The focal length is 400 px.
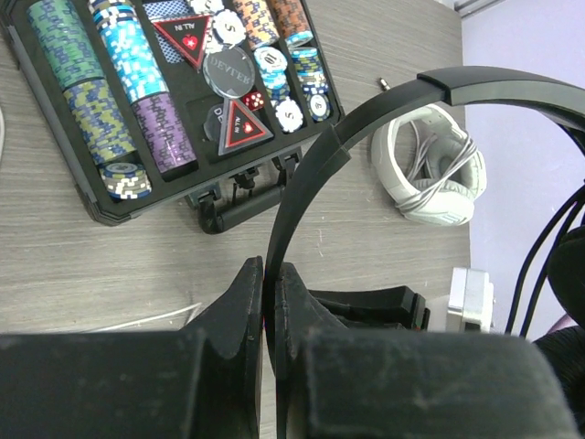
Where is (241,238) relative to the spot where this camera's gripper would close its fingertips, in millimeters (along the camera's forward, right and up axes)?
(335, -53, -4)

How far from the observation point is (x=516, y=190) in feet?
2.44

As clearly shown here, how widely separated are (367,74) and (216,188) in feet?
1.17

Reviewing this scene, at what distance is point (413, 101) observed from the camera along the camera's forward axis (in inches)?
4.01

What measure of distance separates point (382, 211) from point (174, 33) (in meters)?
0.40

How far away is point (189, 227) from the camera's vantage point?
44.4 cm

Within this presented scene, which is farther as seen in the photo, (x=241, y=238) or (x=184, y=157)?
(x=241, y=238)

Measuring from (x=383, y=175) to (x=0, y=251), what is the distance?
0.48 m

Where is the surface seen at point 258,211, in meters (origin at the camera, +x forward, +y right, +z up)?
(0.478, -0.042, 0.009)

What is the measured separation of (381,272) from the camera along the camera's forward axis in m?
0.63

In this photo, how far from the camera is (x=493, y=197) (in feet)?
2.55

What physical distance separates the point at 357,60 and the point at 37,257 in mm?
515

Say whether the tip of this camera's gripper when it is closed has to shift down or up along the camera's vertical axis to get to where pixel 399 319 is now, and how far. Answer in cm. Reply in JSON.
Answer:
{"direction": "down", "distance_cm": 5.9}

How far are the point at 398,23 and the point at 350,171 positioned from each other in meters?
0.29

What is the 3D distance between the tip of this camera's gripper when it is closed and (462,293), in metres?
0.17

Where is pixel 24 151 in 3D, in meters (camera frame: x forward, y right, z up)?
(0.351, -0.248, 0.063)

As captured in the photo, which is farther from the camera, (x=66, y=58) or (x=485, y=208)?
(x=485, y=208)

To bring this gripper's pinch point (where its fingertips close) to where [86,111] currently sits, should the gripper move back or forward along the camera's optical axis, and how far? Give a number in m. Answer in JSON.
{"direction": "forward", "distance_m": 0.178}

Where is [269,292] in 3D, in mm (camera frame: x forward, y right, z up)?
(114, -7, -21)

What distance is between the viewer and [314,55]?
0.49 meters

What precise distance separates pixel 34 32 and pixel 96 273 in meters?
0.22

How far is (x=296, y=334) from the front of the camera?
7.9cm

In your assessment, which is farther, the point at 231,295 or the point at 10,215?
the point at 10,215

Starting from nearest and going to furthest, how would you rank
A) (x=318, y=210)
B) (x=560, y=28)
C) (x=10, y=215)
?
1. (x=10, y=215)
2. (x=318, y=210)
3. (x=560, y=28)

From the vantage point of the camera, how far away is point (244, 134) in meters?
0.43

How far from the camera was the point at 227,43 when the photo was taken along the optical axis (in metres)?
0.42

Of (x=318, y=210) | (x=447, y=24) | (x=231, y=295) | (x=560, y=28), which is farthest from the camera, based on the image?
(x=447, y=24)
